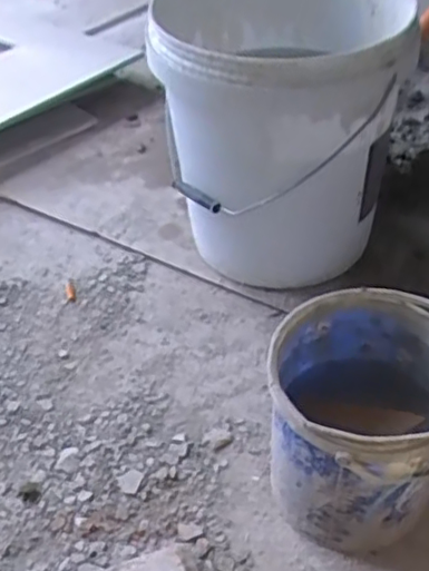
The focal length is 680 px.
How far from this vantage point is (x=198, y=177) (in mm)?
807

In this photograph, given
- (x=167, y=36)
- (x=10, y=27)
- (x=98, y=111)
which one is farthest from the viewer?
(x=10, y=27)

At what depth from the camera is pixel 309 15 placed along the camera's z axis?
0.88 metres

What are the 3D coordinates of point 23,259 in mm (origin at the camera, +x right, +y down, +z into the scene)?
(-261, -34, 962)

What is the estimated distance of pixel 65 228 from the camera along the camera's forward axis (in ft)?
3.28

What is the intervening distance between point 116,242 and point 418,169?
441 millimetres

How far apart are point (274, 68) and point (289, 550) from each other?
459 millimetres

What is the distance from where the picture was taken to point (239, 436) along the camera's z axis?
0.74m

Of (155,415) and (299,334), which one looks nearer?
(299,334)

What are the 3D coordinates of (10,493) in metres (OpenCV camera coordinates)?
(-0.208, 0.214, 0.701)

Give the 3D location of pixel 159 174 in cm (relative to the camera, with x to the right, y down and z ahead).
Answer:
(-8.3, -17.1, 107.4)

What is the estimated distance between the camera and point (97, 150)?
1128 mm

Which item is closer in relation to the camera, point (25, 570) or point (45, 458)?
point (25, 570)

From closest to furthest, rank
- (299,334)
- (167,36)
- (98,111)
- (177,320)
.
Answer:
(299,334), (167,36), (177,320), (98,111)

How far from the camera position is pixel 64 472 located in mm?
714

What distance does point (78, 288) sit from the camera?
36.00 inches

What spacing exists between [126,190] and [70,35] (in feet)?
1.54

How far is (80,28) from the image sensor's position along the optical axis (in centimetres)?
138.0

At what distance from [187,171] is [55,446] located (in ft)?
1.14

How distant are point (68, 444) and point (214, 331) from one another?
22.4 cm

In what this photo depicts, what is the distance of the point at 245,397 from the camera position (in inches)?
30.53

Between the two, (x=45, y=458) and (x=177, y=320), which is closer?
(x=45, y=458)

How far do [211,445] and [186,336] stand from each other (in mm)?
164
